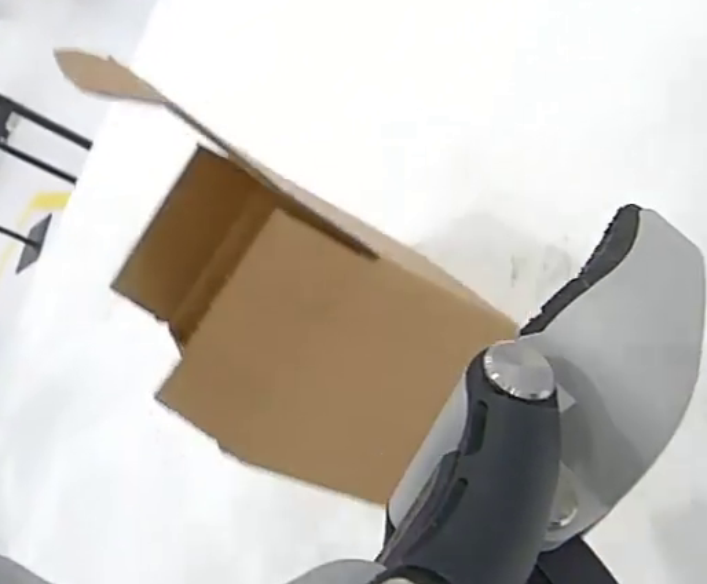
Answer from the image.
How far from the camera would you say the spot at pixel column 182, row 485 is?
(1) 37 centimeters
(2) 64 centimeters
(1) 37 centimeters
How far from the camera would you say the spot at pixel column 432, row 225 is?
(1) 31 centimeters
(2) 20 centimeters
(1) 31 centimeters
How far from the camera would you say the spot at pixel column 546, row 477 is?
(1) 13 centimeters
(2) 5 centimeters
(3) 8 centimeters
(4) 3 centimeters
(3) 8 centimeters
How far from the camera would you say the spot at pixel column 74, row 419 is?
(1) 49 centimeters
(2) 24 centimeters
(1) 49 centimeters
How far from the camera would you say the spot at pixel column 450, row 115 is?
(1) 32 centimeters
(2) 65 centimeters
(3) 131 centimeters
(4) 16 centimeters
(1) 32 centimeters
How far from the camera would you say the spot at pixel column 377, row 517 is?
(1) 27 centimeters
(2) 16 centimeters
(1) 27 centimeters
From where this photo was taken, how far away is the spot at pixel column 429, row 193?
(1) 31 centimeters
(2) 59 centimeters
(1) 31 centimeters
